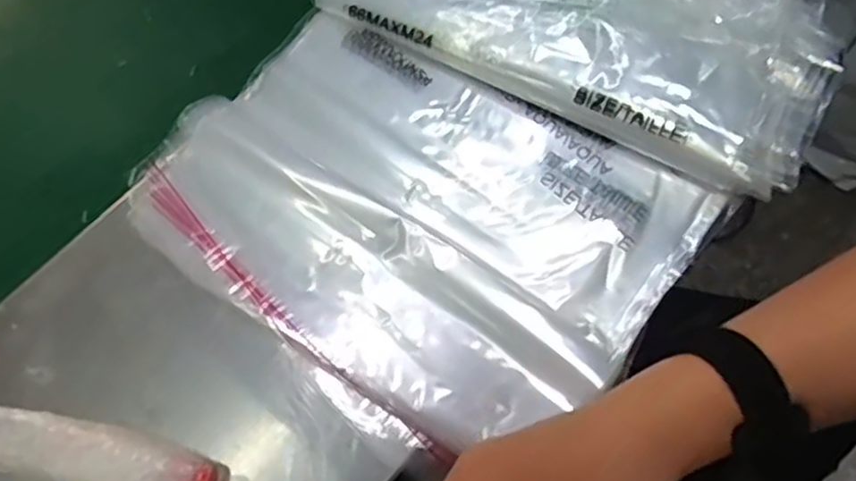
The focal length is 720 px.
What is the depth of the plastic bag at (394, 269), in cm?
43.0
